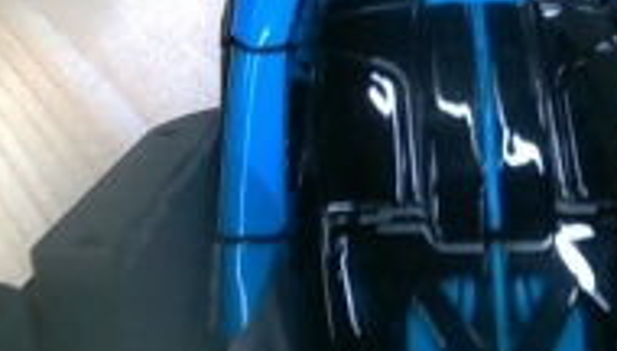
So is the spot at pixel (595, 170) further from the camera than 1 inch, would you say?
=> yes
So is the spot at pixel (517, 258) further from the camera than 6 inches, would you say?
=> no
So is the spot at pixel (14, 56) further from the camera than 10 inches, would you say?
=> no
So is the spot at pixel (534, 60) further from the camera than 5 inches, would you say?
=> no
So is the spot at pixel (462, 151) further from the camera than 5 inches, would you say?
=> no
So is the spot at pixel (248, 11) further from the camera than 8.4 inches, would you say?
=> no
